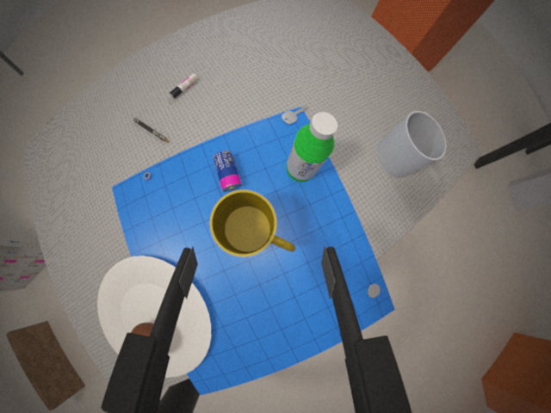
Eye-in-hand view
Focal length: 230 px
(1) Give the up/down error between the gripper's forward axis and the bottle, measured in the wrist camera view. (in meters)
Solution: up by 0.039
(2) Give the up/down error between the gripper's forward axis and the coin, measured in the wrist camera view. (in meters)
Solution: down by 0.204
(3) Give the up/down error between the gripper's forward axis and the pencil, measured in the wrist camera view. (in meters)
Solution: up by 0.047
